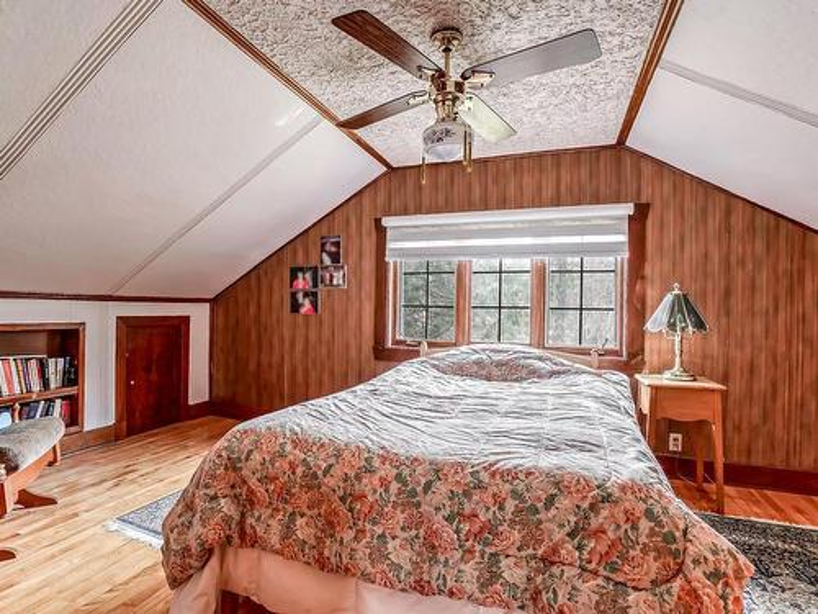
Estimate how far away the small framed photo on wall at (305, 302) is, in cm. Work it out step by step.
Opposite edges: (289, 302), (319, 302)
Physical span ≈ 27.8 cm
Span in the image = 319 - 289 = 30 px
Focal length ≈ 460 px
Distance = focal length × physical span / span in the image = 460 × 27.8 / 30 = 426.3 cm
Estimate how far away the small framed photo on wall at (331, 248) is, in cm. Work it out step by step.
Opposite edges: (331, 235), (331, 265)
Physical span ≈ 27.8 cm
Span in the image = 265 - 235 = 30 px
Distance = focal length × physical span / span in the image = 460 × 27.8 / 30 = 426.3 cm
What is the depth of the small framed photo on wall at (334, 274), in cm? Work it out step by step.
Opposite edges: (319, 275), (346, 275)
Physical span ≈ 25.1 cm
Span in the image = 346 - 319 = 27 px
Distance = focal length × physical span / span in the image = 460 × 25.1 / 27 = 427.6 cm
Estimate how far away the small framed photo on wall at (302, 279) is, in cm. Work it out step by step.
Opposite edges: (289, 278), (318, 278)
Physical span ≈ 27.5 cm
Span in the image = 318 - 289 = 29 px
Distance = focal length × physical span / span in the image = 460 × 27.5 / 29 = 436.2 cm
